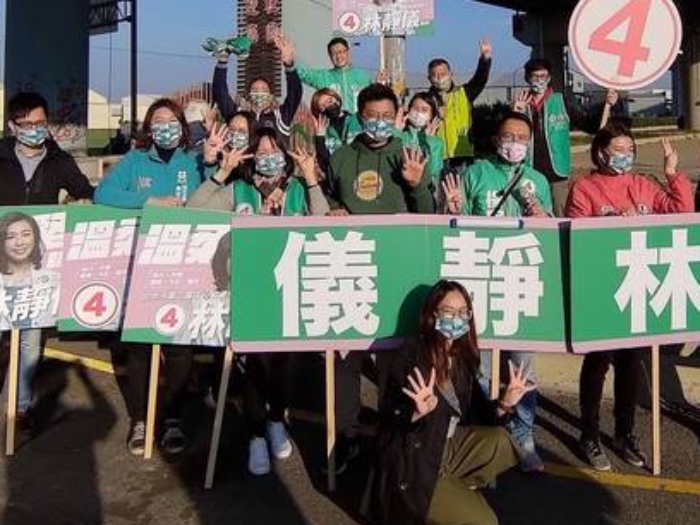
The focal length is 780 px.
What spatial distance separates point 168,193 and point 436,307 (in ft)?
7.07

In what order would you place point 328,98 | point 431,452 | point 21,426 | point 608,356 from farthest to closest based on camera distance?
point 328,98 > point 21,426 > point 608,356 > point 431,452

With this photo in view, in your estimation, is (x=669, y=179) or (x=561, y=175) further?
(x=561, y=175)

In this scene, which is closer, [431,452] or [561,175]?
[431,452]

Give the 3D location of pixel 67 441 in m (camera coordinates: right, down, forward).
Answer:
(-1.59, 1.02, 4.76)

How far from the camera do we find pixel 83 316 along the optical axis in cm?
452

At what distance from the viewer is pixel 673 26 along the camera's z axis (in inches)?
165

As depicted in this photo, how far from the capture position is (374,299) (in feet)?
13.0

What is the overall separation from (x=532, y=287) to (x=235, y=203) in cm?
177

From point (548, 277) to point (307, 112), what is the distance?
10.7 feet

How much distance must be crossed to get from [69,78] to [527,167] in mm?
18178

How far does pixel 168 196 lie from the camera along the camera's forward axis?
4.92 metres

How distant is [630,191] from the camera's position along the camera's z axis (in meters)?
4.06

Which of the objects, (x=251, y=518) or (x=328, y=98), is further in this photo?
(x=328, y=98)

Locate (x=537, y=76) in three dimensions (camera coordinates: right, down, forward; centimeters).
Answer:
(133, -132, 533)

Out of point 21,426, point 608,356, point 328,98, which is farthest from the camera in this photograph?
point 328,98

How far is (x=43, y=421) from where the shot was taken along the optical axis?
5.08m

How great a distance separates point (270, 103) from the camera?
6749mm

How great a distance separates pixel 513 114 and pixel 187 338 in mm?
2124

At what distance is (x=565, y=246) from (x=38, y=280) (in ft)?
9.46

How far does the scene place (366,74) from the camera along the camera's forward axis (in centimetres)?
731

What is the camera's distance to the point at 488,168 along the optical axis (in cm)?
423

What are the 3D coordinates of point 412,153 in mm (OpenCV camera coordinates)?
(362, -622, 4387)
